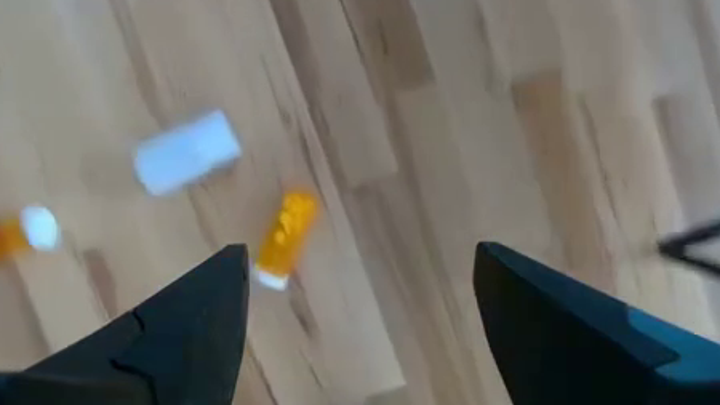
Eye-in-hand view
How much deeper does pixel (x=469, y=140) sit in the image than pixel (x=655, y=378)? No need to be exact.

Estimated 300 millimeters.

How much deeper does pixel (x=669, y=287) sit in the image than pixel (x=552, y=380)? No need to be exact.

Estimated 313 millimeters.

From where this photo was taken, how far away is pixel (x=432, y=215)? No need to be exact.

Around 365 millimeters.

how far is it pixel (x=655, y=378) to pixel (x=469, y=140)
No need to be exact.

Looks like 310 millimeters.

